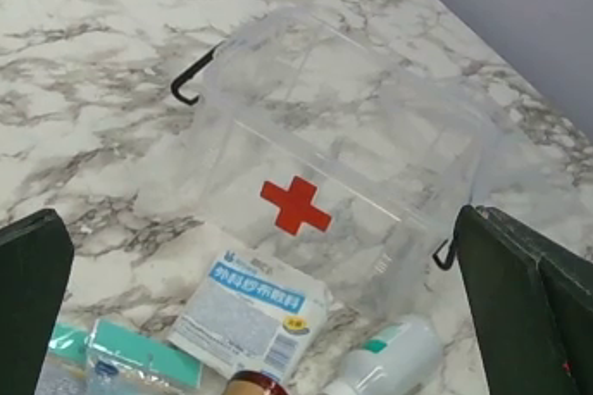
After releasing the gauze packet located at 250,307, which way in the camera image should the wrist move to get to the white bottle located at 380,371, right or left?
right
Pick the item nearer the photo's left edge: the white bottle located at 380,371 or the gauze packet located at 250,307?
the gauze packet
